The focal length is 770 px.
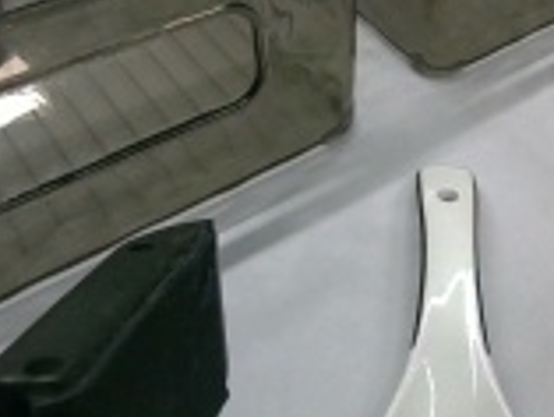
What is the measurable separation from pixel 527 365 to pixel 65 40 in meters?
0.129

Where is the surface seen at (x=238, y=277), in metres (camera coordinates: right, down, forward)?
(-0.009, 0.018, 0.211)

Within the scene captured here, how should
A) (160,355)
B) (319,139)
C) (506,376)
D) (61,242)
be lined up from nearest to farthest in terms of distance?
(160,355), (506,376), (61,242), (319,139)

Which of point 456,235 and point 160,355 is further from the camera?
point 456,235

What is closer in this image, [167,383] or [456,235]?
[167,383]

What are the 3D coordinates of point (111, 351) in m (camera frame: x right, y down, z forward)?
(-0.014, 0.013, 0.073)

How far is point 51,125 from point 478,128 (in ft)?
0.429

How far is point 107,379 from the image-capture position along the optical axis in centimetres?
7.2

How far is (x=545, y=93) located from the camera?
0.250 m

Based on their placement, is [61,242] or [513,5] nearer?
[61,242]

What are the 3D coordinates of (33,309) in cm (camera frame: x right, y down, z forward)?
(-5.9, 2.5, 20.9)

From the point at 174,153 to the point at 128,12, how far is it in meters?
0.044

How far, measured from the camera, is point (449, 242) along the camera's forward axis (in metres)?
0.197

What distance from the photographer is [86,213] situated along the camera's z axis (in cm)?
20.5

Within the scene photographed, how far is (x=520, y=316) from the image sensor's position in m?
0.194

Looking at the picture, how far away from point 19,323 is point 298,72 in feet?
0.310

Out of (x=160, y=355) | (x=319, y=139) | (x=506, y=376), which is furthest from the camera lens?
(x=319, y=139)

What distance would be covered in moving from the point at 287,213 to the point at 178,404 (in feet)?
0.458

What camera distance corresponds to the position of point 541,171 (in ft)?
0.745

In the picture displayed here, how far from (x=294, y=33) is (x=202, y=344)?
0.410 feet

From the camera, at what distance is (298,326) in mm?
199

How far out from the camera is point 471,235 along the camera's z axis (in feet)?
0.648

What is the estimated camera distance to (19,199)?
0.632ft
